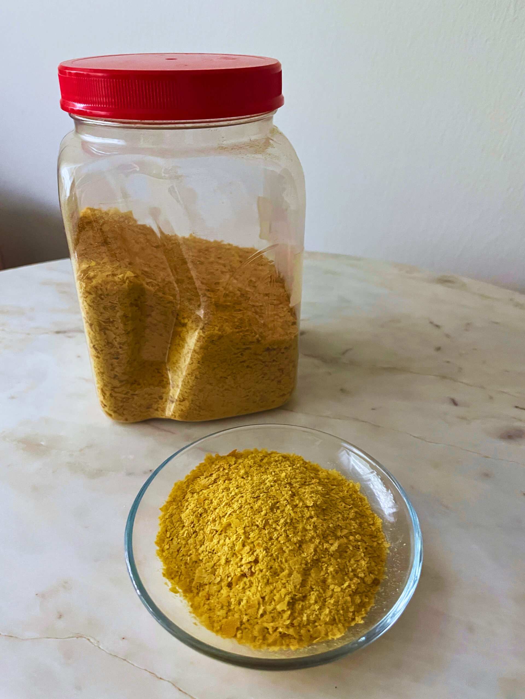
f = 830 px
Compute the norm of the vector from the glass bowl rim at (x=277, y=662) to the plastic jar at (x=184, y=233).
[a] 38.2 cm
[b] 21.9 cm
Answer: [b]
I need to know if the plastic jar is closer than 20 cm to the camera.
[a] No
[b] Yes
Answer: [a]
What is the range offset of point (x=483, y=362) behind the glass bowl rim at (x=277, y=662)?
[a] 34.5 cm
[b] 21.1 cm
[c] 12.9 cm
Answer: [b]
Which one is deeper in the image, point (x=197, y=237) or point (x=188, y=108)?
[a] point (x=197, y=237)
[b] point (x=188, y=108)
Answer: [a]
I need to know: is point (x=7, y=385) nearer the camera than the red screw-on lid is?
[a] No
[b] Yes
Answer: [a]
Now find how far the red screw-on lid at (x=169, y=86) is from point (x=197, y=237).
[a] 4.3 cm
[b] 8.8 cm
[c] 2.1 cm
Answer: [b]
